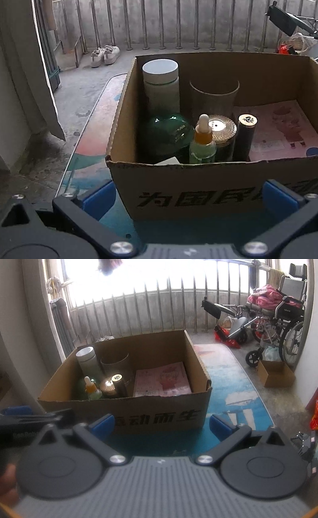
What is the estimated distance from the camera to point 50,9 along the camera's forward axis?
132.2 cm

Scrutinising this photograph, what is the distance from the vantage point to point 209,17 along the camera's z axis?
5.761 ft

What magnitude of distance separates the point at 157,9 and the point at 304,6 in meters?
1.301

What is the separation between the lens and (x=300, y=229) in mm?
63

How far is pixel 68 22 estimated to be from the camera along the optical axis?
1.978 meters

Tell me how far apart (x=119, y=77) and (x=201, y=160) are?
1.177 feet

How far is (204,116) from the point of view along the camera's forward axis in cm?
24.6

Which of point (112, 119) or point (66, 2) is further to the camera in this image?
point (66, 2)

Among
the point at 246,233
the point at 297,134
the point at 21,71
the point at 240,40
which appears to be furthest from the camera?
the point at 240,40

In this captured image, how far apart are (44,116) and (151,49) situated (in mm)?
1238

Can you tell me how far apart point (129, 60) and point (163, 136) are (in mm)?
1672

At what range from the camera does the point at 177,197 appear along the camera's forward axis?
8.23 inches

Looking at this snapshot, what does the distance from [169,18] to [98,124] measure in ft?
5.644

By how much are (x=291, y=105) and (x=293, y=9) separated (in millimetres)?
1762

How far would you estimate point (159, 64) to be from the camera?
333mm

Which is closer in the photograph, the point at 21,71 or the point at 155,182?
the point at 155,182

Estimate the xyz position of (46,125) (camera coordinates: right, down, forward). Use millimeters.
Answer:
(-618, -24, 1141)

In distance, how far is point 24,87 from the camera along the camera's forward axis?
3.307 ft

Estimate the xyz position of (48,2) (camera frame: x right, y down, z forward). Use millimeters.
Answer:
(-806, -875, 1276)

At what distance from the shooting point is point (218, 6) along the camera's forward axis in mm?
1675

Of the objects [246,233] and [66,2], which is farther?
[66,2]

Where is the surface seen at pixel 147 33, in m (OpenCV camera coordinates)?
(-0.124, -0.872, 1.961)

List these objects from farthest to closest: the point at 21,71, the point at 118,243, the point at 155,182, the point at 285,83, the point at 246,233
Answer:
1. the point at 21,71
2. the point at 285,83
3. the point at 246,233
4. the point at 155,182
5. the point at 118,243
